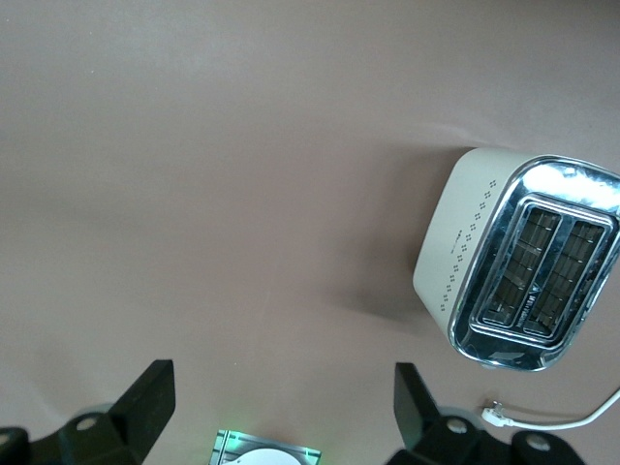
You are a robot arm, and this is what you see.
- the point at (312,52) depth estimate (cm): 51
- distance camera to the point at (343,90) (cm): 52
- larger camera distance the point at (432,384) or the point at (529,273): point at (432,384)
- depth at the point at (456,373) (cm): 65
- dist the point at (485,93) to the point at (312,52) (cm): 25
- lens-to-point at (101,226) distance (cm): 57
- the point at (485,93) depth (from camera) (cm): 52
